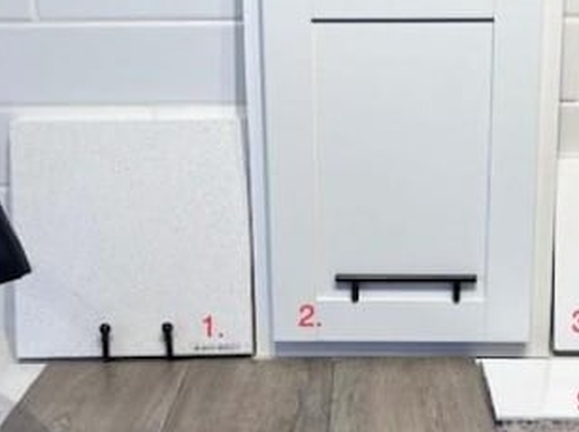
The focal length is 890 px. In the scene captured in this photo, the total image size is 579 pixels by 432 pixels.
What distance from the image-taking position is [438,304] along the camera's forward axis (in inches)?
44.3

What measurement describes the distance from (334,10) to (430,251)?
32 centimetres

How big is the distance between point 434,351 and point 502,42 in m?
0.40

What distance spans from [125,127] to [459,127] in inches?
16.6

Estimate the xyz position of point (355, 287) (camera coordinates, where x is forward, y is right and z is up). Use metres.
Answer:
(1.14, 0.09, -0.09)

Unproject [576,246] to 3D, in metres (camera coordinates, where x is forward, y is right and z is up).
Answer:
(1.14, 0.38, -0.04)

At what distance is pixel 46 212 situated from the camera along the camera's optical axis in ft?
3.86

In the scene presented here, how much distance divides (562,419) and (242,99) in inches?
22.3

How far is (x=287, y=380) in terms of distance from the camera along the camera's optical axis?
1.11 meters

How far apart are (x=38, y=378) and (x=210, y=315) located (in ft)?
0.74

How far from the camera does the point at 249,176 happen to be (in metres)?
1.16

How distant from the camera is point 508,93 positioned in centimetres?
107

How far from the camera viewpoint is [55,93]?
118 centimetres

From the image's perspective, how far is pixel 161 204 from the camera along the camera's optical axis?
1.17 metres

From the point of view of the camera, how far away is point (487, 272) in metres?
1.11

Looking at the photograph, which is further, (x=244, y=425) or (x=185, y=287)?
(x=185, y=287)

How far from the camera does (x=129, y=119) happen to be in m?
1.16

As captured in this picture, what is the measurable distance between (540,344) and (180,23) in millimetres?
621

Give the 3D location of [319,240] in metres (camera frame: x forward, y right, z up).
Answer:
(1.13, 0.04, -0.03)
